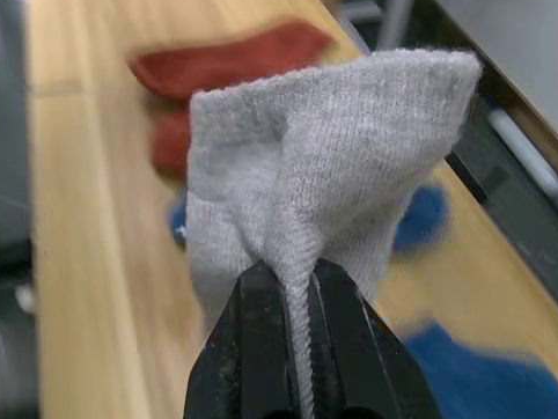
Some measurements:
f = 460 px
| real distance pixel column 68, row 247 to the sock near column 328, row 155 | 8.9 inches |
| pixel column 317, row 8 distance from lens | 18.4 inches |
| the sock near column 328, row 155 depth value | 3.4 inches |
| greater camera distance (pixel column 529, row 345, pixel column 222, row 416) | pixel column 529, row 345 |
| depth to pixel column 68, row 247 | 10.4 inches |
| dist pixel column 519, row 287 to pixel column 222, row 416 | 10.9 inches |
